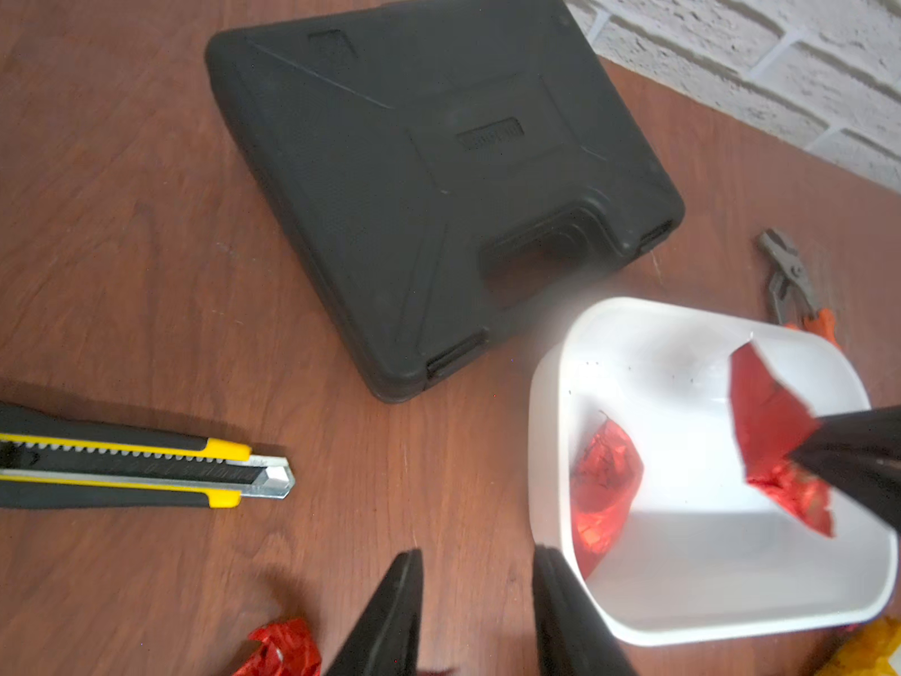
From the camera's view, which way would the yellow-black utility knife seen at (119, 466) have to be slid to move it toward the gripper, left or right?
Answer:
Right.
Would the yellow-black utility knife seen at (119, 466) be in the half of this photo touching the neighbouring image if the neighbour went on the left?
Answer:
Yes.
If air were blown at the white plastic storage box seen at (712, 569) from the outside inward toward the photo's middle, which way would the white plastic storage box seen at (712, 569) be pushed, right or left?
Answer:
Left.
